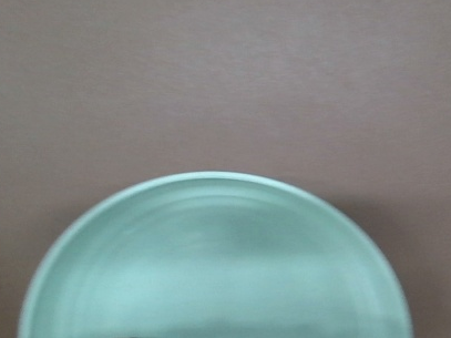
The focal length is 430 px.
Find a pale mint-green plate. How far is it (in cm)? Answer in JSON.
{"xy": [266, 308], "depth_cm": 23.5}
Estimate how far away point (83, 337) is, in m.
0.230
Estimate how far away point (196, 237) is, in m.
0.226
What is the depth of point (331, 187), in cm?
22.9
